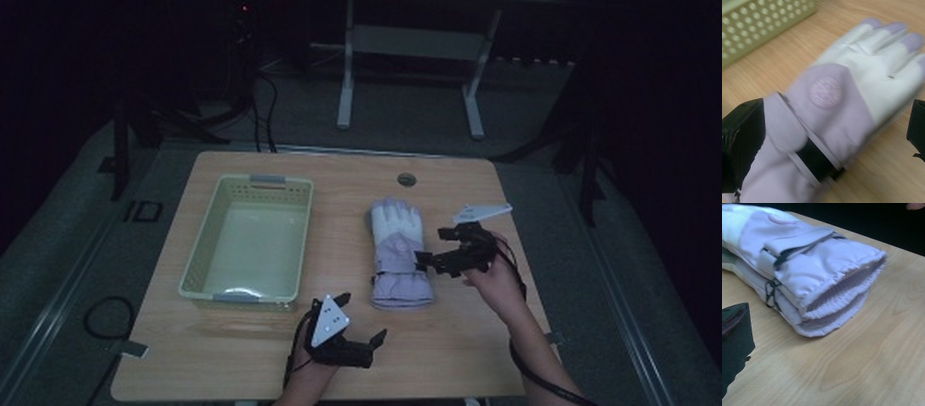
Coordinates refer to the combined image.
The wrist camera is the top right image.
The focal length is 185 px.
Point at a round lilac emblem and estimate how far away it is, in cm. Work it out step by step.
Position in the image: (826, 90)
Opposite edges: (811, 100), (839, 86)
Size in the image = √((839 − 811)² + (100 − 86)²) = 31 px
True size ≈ 2.8 cm
Distance = focal length × true size / size in the image = 185 × 2.8 / 31 = 16.7 cm
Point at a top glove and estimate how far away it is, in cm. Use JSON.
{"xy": [858, 79], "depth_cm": 17.2}
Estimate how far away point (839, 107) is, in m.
0.16
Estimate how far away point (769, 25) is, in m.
0.31
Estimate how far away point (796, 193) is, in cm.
15.9
